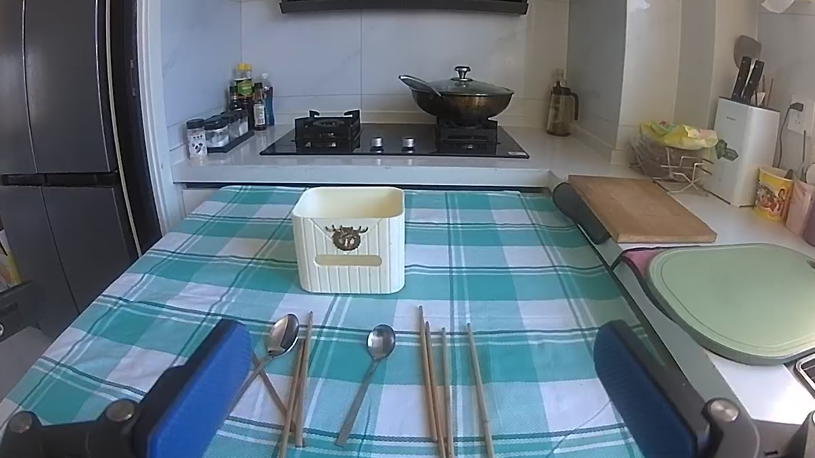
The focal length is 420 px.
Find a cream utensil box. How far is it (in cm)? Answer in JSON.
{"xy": [347, 230], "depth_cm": 56.1}
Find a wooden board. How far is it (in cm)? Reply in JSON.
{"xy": [636, 211], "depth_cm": 70.6}
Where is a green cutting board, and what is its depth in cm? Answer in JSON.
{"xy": [753, 302], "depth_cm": 41.7}
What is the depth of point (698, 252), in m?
0.554
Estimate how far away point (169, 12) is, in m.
0.904
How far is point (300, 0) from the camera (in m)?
1.298
